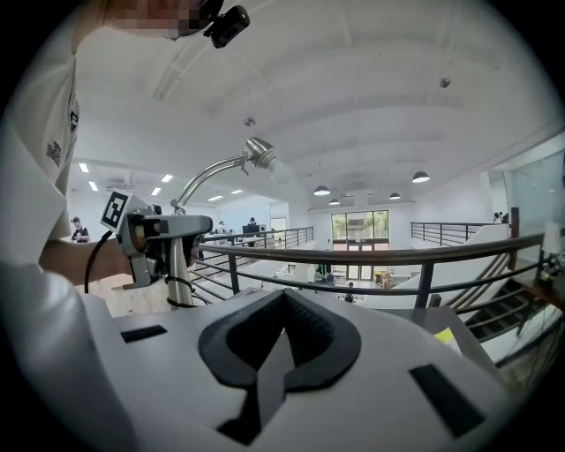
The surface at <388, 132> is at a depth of 280.8 cm.
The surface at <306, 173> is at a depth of 584.1 cm.
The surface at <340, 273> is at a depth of 812.4 cm.
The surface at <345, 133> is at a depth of 324.2 cm.
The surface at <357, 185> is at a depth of 635.6 cm.
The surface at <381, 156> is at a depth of 396.4 cm.
